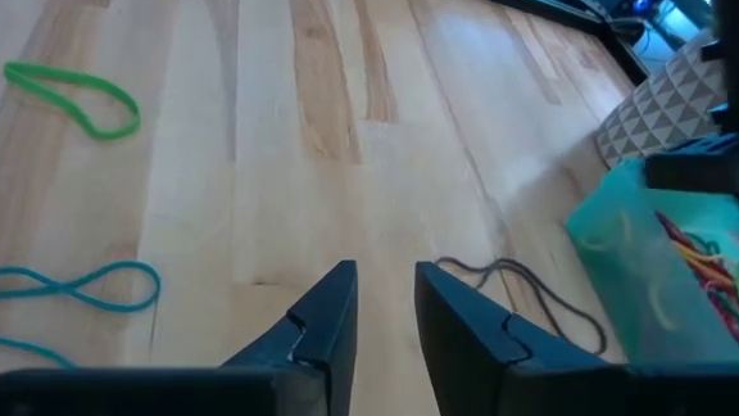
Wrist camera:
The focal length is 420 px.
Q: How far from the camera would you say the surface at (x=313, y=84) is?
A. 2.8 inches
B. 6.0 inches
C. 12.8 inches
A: C. 12.8 inches
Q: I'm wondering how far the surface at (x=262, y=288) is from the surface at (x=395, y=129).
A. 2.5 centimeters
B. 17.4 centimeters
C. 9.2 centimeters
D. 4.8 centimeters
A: B. 17.4 centimeters
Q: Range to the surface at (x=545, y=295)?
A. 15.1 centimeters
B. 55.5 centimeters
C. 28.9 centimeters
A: C. 28.9 centimeters
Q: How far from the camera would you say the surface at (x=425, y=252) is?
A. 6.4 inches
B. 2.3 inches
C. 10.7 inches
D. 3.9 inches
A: C. 10.7 inches
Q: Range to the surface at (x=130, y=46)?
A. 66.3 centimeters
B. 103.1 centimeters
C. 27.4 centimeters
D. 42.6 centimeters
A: C. 27.4 centimeters
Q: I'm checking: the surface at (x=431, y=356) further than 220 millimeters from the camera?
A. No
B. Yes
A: A. No
